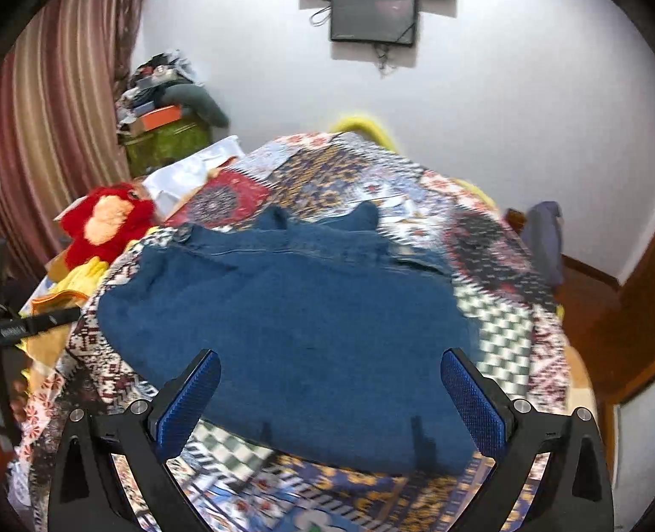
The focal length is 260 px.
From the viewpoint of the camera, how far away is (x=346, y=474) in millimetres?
177

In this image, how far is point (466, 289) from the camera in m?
0.32

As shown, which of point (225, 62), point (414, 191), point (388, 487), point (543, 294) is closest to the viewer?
point (388, 487)

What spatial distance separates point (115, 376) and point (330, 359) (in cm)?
27.4

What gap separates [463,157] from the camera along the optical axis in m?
1.15

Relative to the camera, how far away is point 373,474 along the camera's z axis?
17.7cm

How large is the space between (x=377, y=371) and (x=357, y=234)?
0.16 meters

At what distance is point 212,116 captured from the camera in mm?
1331

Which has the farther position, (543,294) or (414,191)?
(414,191)

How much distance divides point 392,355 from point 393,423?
0.07 metres

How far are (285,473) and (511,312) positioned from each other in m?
0.34

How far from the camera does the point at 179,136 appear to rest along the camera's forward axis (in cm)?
125.0

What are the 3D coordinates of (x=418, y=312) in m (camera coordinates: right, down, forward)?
(0.093, 0.047, 0.254)

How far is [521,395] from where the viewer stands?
207 millimetres

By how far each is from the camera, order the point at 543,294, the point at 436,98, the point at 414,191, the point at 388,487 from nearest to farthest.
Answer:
the point at 388,487 < the point at 543,294 < the point at 414,191 < the point at 436,98

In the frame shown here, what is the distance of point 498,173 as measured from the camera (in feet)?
3.68

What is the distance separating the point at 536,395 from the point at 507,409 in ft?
0.83

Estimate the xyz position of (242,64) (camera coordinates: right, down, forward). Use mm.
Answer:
(-503, -1197, 1148)

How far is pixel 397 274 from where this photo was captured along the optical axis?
278 millimetres

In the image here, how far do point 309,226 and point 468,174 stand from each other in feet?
4.12

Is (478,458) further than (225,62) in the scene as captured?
No

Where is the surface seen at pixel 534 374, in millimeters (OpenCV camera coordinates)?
(250, 129, 222)
